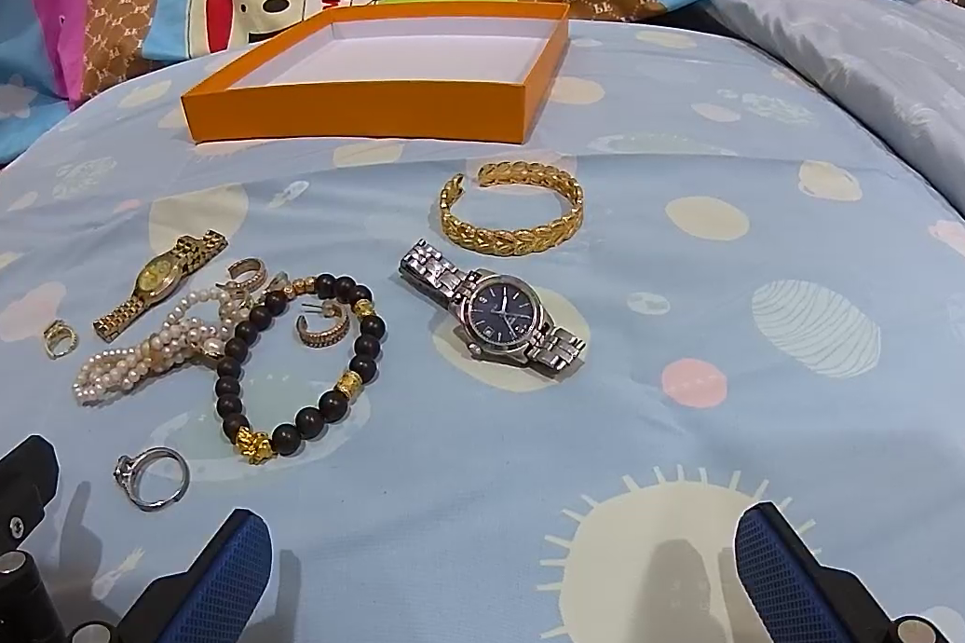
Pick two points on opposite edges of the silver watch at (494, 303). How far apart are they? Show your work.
Actual span ≈ 2.4 cm
Endpoints: (464, 333), (519, 279)
Span in pixels = sqrt((519 - 464)^2 + (333 - 279)^2) = 77 px
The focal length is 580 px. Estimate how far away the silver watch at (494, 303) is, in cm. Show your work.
Distance from the camera = focal length * actual span / span in pixels = 580 * 2.4 / 77 = 18.1 cm
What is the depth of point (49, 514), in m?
0.135
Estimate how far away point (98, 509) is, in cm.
13.8
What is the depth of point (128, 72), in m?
0.492
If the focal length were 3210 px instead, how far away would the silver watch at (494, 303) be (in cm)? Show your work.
Distance from the camera = focal length * actual span / span in pixels = 3210 * 2.4 / 77 = 100.1 cm
